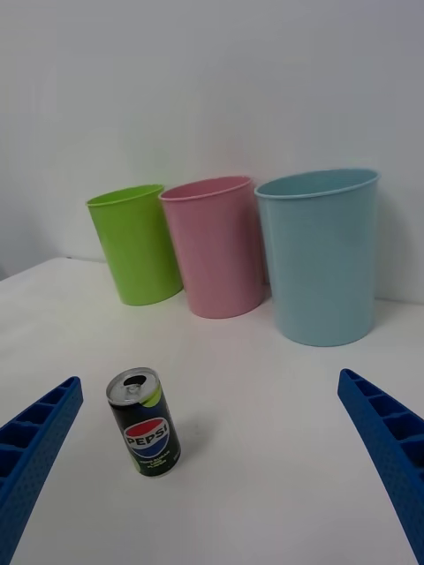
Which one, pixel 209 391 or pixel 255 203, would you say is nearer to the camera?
pixel 209 391

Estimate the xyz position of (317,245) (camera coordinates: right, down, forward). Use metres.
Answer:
(0.136, -0.049, 0.432)

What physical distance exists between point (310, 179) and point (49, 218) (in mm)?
868

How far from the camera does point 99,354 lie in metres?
0.589

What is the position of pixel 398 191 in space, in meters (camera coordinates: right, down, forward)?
(0.280, -0.138, 0.505)

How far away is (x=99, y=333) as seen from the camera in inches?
25.87

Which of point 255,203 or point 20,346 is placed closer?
point 255,203

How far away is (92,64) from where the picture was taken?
0.731 meters

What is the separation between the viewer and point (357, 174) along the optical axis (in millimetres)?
499

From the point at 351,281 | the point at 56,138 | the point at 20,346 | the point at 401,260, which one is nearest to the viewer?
the point at 351,281

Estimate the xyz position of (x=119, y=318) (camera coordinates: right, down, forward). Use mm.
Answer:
(-177, 66, 696)

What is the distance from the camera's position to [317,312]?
0.477 metres

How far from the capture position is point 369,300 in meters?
0.487

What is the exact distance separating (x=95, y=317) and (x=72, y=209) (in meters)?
0.435

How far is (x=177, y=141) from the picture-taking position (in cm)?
69.4

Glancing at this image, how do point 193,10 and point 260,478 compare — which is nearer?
point 260,478

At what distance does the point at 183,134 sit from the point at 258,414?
21.07 inches

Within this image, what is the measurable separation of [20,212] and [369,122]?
1.124 m

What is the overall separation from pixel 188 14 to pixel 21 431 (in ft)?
2.239

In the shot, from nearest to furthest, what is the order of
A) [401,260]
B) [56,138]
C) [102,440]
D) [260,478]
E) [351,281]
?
[260,478] < [102,440] < [351,281] < [401,260] < [56,138]

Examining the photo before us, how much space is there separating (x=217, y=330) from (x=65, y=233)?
28.21 inches

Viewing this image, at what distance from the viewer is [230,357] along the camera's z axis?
516 mm

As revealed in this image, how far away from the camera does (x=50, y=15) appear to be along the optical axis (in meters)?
0.740
